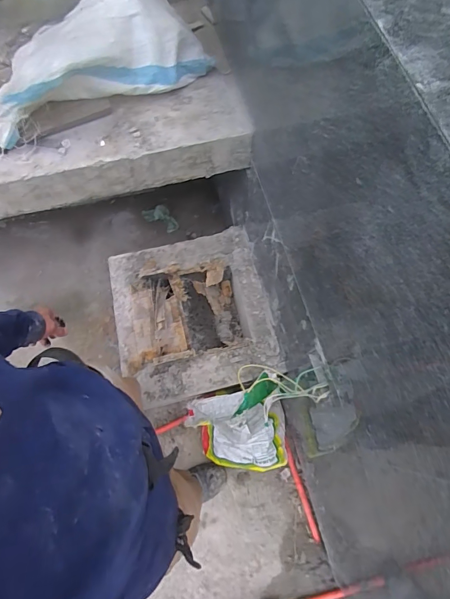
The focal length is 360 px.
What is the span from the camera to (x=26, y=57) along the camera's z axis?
701mm

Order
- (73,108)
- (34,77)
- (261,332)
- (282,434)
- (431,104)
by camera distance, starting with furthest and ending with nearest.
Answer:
(282,434) > (261,332) > (73,108) > (34,77) > (431,104)

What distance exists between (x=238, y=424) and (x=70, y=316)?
0.768 m

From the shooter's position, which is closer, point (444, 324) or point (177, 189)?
point (444, 324)

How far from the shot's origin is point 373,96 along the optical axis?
0.387 metres

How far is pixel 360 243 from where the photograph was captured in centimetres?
49.7

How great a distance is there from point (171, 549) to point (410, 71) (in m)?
0.653

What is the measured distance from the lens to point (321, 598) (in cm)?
116.5

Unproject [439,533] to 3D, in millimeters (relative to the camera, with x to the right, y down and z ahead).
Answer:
(634, 690, 1155)

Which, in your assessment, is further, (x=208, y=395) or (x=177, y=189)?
(x=177, y=189)

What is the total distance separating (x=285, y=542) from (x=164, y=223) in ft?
4.017

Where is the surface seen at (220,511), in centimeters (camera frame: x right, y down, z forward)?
(-1.8, 69.5, 124.4)

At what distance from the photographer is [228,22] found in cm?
84.5

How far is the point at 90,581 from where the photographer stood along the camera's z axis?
0.263 m

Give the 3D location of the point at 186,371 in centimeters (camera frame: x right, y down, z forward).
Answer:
(-11.6, 20.6, 106.8)

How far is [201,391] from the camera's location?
105.3cm

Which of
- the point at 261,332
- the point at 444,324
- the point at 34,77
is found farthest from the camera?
the point at 261,332

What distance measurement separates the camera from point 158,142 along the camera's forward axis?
79.1 centimetres

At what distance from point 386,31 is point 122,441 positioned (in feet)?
1.688

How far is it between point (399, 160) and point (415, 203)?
5.0 centimetres

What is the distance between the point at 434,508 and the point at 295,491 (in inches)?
16.24

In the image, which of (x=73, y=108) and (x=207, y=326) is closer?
(x=73, y=108)

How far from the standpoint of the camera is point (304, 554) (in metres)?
1.210
